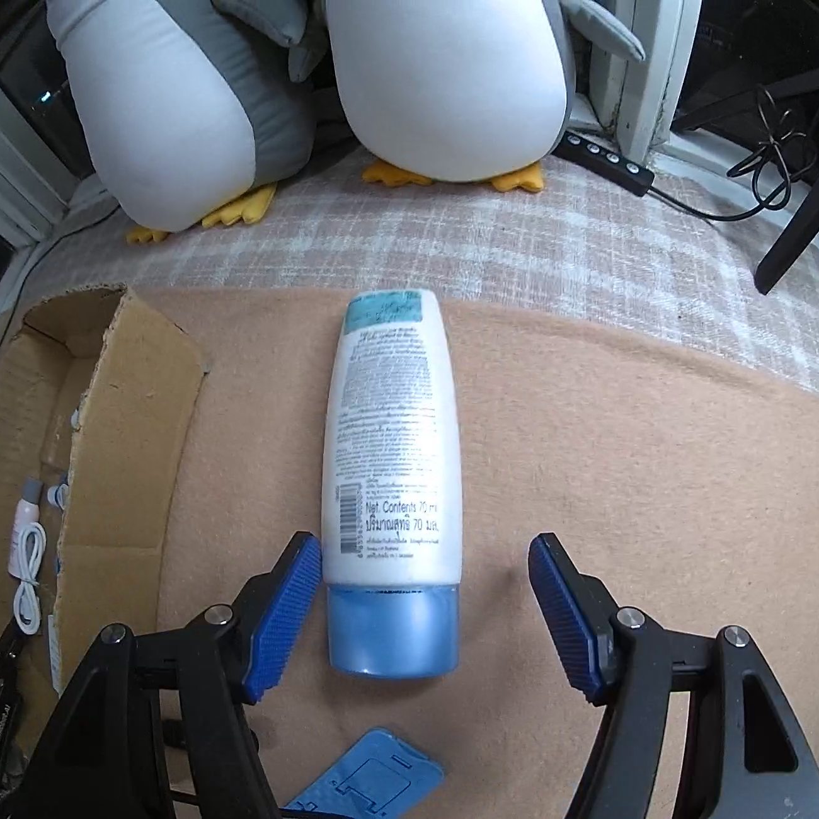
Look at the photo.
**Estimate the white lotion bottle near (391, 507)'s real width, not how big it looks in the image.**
4.4 centimeters.

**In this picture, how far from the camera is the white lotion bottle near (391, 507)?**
11.3 centimeters.

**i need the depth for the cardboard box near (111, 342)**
10.7 centimeters.

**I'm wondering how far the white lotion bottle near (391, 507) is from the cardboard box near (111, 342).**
12.0 centimeters.

